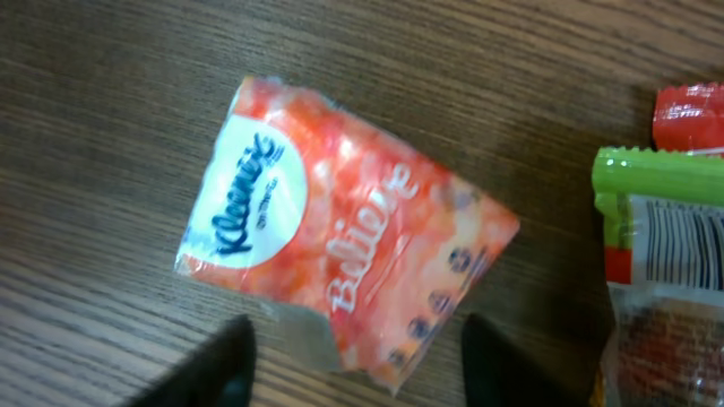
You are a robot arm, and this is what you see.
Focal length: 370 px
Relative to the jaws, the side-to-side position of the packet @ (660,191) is 3 inches to the right.
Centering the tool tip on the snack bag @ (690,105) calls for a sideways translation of 4 inches to the right.
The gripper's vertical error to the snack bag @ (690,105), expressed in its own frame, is 2 inches up.
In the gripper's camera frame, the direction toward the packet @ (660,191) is up.
